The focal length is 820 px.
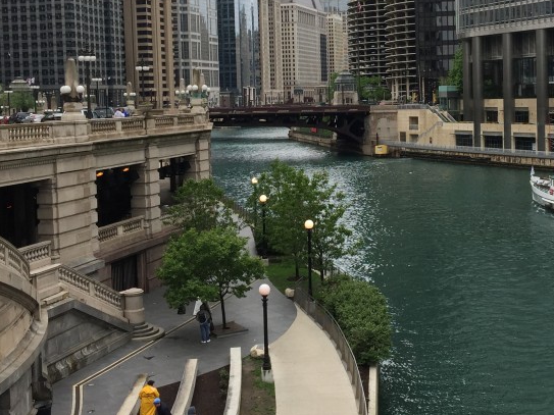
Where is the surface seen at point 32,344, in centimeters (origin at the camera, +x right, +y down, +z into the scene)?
(-702, 391, 2478)

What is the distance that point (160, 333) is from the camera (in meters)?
34.0

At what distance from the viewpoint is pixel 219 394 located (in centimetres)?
2736

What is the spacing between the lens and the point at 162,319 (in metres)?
36.5

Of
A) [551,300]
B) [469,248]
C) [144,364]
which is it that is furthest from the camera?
[469,248]

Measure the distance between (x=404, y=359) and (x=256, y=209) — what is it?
19.5 metres

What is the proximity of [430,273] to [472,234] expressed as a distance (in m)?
14.5

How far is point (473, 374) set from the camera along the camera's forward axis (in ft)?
112

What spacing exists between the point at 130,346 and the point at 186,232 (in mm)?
5688

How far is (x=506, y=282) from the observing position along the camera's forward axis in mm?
49239

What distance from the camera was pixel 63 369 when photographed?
29.2 m

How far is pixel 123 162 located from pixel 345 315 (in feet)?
44.9

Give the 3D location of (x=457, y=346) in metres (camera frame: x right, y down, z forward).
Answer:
(8.40, 6.44, 37.83)

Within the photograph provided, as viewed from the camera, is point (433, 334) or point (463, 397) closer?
point (463, 397)

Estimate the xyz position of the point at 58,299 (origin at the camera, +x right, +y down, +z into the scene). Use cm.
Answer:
(-738, 309, 2901)

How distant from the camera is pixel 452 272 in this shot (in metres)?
52.4

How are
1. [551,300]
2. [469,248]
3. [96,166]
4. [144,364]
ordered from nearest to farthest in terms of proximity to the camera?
1. [144,364]
2. [96,166]
3. [551,300]
4. [469,248]

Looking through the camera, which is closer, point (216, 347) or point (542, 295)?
point (216, 347)

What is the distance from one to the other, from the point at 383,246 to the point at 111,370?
35.4 meters

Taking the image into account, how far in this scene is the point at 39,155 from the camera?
107ft

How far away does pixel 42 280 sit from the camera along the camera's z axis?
29018 mm

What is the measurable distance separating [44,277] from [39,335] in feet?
13.4

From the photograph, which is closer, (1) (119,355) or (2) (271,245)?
(1) (119,355)
